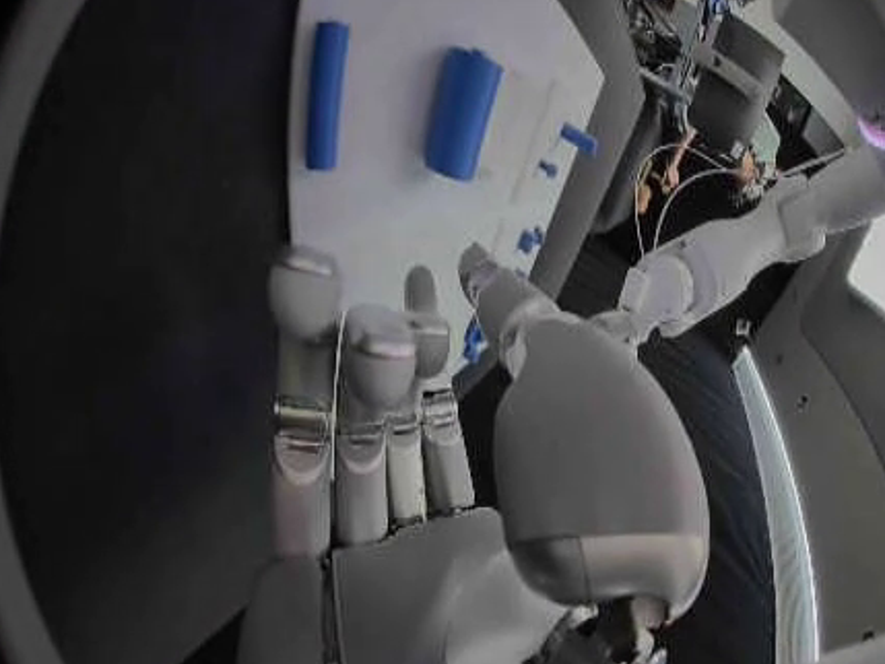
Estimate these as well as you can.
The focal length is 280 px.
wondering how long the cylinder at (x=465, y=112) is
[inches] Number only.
2.4
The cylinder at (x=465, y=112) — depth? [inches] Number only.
5.1
